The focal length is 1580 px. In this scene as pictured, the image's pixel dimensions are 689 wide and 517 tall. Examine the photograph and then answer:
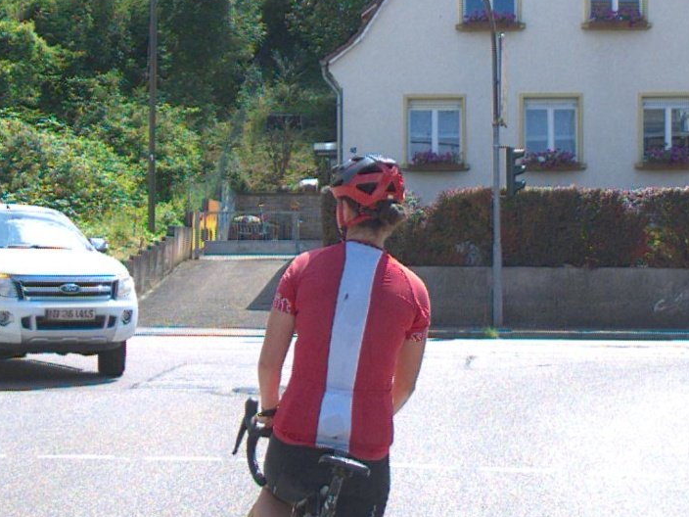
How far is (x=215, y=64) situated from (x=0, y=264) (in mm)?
39634

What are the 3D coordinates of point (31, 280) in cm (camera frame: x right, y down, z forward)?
(-318, 22, 1599)

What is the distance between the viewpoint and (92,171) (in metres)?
37.7

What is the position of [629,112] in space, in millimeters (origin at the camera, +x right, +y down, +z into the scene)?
(6266, -3064, 34914)

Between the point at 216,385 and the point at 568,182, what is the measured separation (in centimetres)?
2043

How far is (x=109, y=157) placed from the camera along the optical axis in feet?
152

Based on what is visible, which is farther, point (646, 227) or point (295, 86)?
point (295, 86)

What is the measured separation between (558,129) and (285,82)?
25.8 metres

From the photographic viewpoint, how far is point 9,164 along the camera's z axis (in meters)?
34.4

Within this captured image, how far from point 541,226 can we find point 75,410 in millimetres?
17221

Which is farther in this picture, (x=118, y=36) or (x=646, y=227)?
(x=118, y=36)

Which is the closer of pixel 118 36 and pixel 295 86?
pixel 118 36

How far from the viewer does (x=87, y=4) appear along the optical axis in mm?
53802

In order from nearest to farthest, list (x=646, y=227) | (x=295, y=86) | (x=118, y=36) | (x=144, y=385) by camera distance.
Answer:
(x=144, y=385)
(x=646, y=227)
(x=118, y=36)
(x=295, y=86)

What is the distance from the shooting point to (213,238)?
1826 inches

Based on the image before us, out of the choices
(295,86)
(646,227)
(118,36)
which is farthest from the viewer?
(295,86)

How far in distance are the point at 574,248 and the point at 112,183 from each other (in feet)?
48.1

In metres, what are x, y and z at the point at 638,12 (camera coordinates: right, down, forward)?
(6.43, -5.15, 34.72)

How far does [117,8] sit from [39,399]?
42344mm

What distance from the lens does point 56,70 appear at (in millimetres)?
51980

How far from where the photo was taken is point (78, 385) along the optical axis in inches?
620

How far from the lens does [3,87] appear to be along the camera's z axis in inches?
1718

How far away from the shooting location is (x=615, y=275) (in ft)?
96.9
